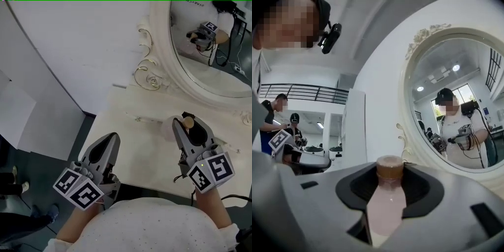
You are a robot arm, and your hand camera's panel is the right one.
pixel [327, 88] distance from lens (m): 2.98
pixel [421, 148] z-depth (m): 0.22
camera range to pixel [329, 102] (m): 2.85
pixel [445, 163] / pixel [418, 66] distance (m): 0.47
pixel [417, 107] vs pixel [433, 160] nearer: pixel [433, 160]
